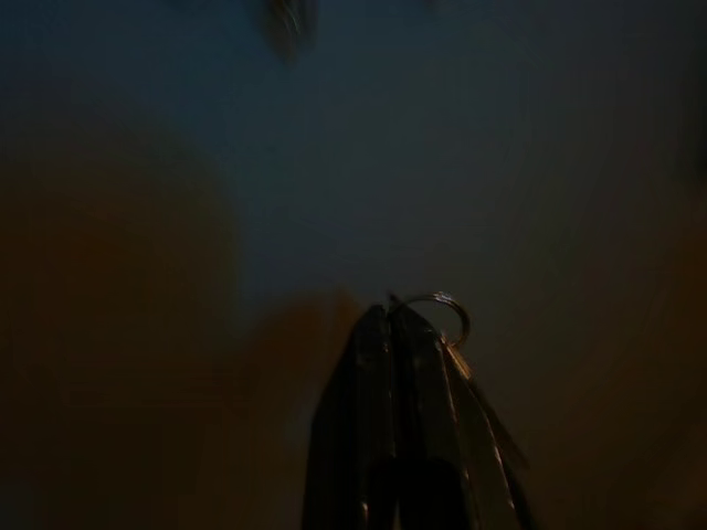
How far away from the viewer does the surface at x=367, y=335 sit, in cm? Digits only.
8.9
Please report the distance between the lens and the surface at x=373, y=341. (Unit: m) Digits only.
0.088
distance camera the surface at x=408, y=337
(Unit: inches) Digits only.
3.5
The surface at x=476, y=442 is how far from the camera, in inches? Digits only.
2.7
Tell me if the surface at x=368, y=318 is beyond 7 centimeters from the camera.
yes
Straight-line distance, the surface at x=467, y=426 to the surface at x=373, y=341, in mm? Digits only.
25
